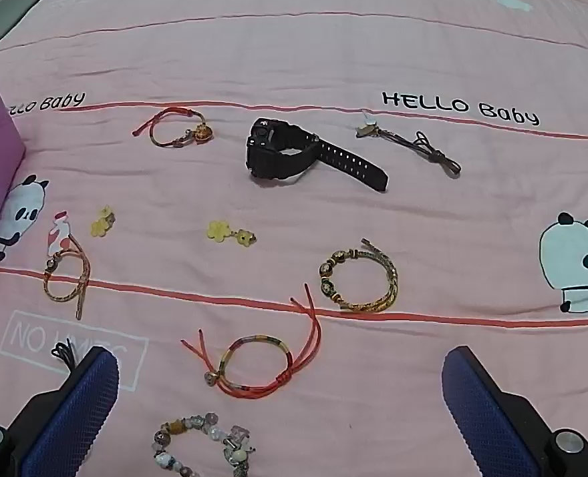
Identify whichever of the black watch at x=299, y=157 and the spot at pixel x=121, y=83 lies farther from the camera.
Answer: spot at pixel x=121, y=83
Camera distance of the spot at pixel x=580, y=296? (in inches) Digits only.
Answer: 11.7
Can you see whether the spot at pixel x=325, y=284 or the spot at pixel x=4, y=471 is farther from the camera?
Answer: spot at pixel x=325, y=284
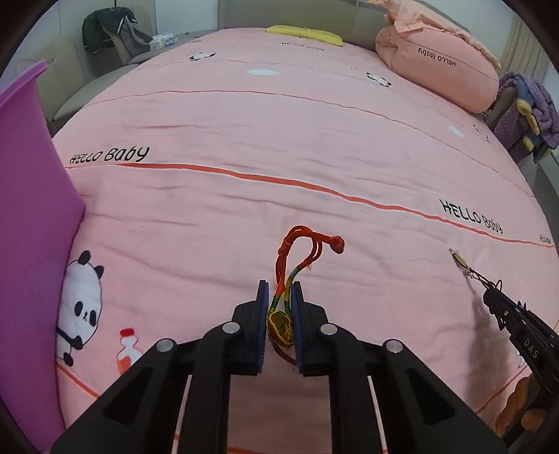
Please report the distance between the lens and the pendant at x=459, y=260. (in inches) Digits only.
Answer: 7.5
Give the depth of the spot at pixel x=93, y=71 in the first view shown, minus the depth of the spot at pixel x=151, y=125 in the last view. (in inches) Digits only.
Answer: 10.9
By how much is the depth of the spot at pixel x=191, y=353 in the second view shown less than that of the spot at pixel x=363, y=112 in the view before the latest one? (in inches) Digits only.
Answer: 14.5
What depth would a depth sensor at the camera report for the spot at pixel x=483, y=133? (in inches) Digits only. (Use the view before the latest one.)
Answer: 16.3
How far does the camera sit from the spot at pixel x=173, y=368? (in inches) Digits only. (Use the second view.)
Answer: 2.3
